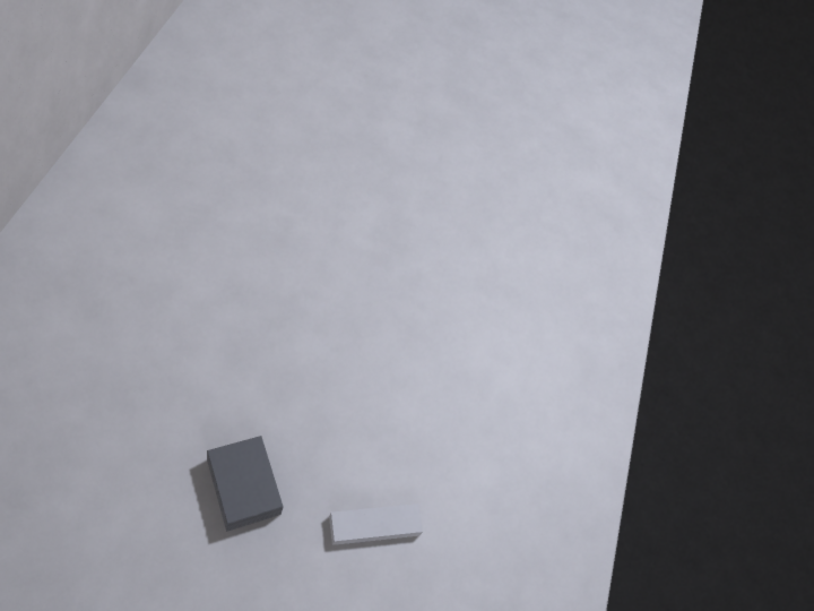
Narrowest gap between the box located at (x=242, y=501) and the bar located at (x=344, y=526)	5cm
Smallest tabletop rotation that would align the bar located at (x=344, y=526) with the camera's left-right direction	9°
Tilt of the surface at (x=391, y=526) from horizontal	0°
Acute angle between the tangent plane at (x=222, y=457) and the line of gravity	90°
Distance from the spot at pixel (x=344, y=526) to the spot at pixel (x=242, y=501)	11cm
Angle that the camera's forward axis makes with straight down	33°
